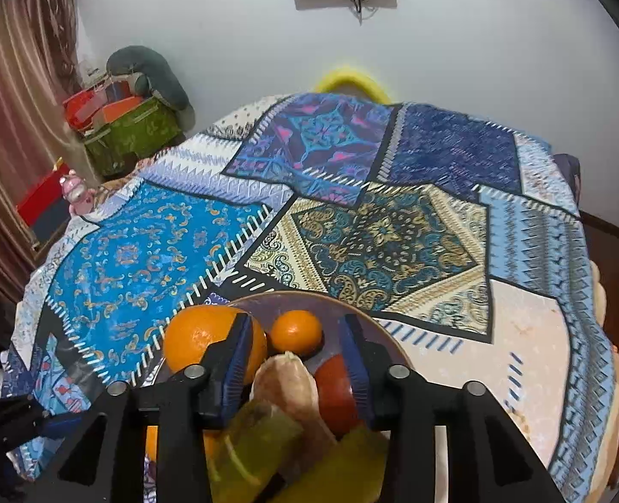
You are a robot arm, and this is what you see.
Tell me the distance from the viewpoint to the spot at 209,229. Answer in inches.
11.4
Guess how far the small orange at 297,331 is from the lens. Answer in inches.
6.3
Could you estimate how far the spot at 80,360 is from the camera, in inches?
7.0
From this vantage point, how far off is the spot at 160,370, in inches?
6.6
What's the distance to the spot at 250,188 from the camera position, in inches?
12.7
What's the spatial distance between the spot at 250,188 and the small orange at 297,331, in inches?
8.7
